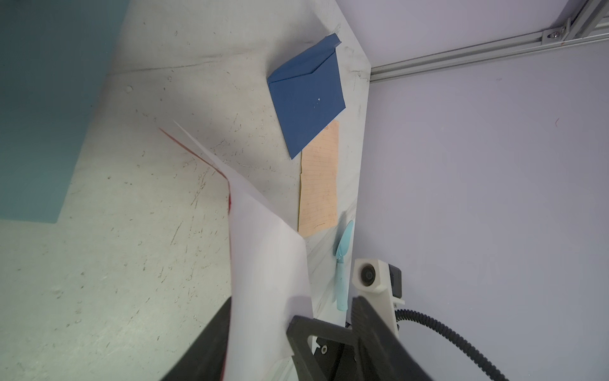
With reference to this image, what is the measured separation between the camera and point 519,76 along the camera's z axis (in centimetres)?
47.6

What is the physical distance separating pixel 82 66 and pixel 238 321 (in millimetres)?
179

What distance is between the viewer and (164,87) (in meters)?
0.182

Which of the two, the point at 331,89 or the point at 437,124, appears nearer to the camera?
the point at 331,89

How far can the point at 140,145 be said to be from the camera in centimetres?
17.1

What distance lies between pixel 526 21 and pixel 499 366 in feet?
2.241

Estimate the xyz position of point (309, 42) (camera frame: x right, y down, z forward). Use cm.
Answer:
(1.7, -22.3, 35.0)

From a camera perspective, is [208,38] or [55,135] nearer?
[55,135]

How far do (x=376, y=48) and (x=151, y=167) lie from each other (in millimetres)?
586

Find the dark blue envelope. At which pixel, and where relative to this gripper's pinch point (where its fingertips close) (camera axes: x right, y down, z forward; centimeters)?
(306, 99), offset (1.2, -18.7, 25.7)

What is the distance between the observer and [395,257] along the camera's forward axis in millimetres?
597

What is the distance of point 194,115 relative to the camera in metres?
0.205

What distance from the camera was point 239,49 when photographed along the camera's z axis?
240mm

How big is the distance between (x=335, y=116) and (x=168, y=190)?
34.3 cm

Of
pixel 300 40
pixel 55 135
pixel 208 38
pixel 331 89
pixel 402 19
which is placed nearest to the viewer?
pixel 55 135

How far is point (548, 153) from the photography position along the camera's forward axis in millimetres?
445

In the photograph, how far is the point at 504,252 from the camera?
474 millimetres

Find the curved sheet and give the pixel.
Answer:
(264, 246)

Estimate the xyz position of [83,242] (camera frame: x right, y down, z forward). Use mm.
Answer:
(-151, 36, 149)
